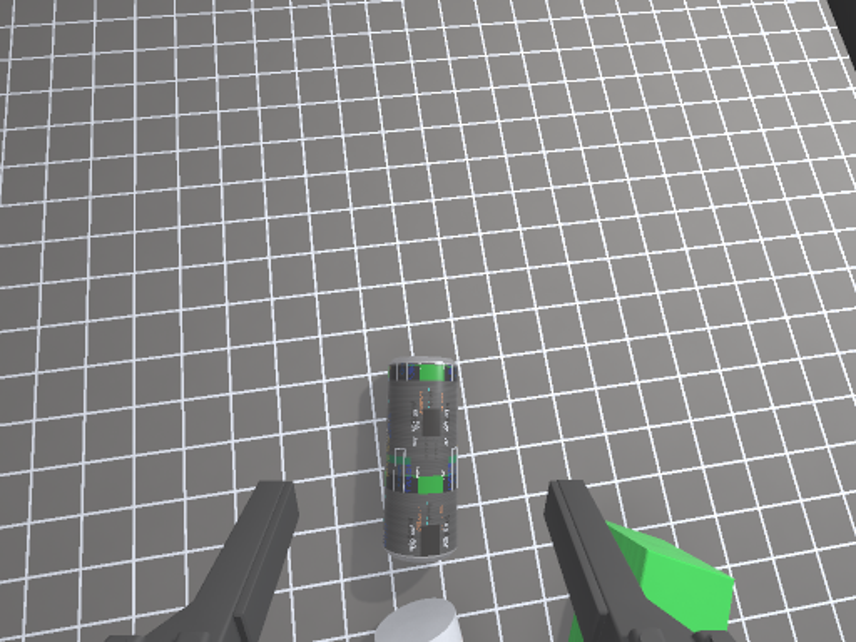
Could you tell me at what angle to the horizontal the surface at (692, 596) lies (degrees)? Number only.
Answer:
0
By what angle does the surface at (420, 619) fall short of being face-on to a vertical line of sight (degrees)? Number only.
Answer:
90
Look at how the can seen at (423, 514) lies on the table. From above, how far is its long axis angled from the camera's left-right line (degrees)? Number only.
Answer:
89
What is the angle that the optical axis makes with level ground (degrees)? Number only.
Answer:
78
